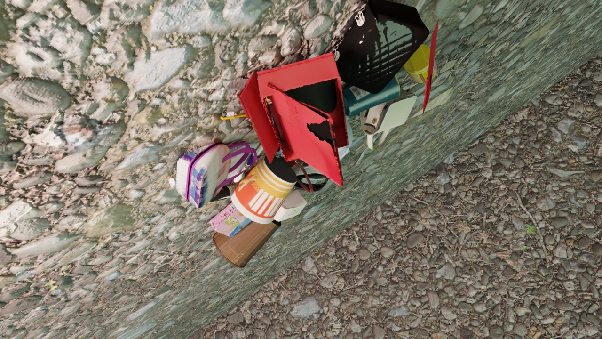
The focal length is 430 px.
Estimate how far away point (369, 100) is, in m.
0.907
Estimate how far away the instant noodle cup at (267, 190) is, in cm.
102.0
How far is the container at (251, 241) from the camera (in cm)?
126.3
